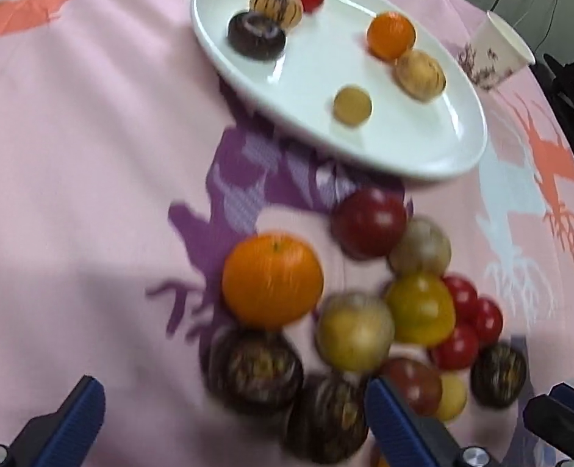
Between the point at (157, 402) and the white oval plate at (326, 68), the more distant from the lens is the white oval plate at (326, 68).
In this image, the depth of the printed paper cup at (499, 49) is roughly 31.5cm.
From the look of it, the point at (383, 242) is 19.5cm from the camera.
From the look of it, the point at (379, 334) is 17.1cm from the camera.
Comparing the point at (428, 274) with the point at (520, 176), the nearer to the camera is the point at (428, 274).
